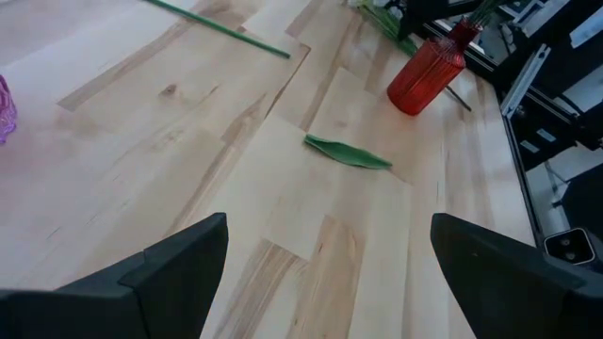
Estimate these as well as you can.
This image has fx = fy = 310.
The breadth of the red vase at (436, 64) is about 5 centimeters.
Looking at the red vase at (436, 64) and the purple vase at (7, 109), the one further back is the red vase.
